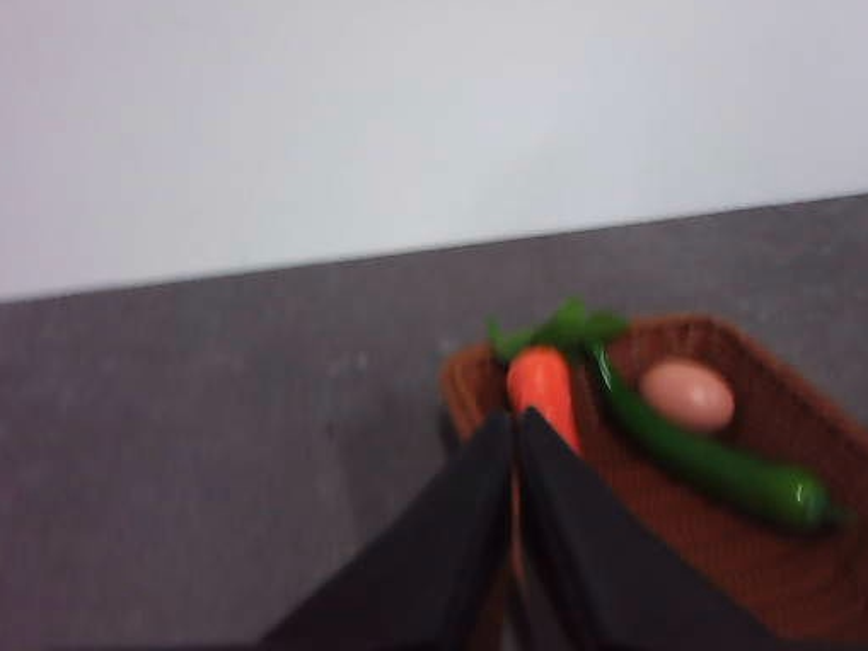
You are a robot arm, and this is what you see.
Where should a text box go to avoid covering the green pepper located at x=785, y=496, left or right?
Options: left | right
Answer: left
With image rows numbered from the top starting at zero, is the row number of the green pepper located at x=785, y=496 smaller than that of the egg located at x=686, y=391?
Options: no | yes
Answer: no
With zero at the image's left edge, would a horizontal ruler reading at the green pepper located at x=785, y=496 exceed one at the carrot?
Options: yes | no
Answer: yes
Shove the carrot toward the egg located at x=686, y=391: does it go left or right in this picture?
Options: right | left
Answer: right
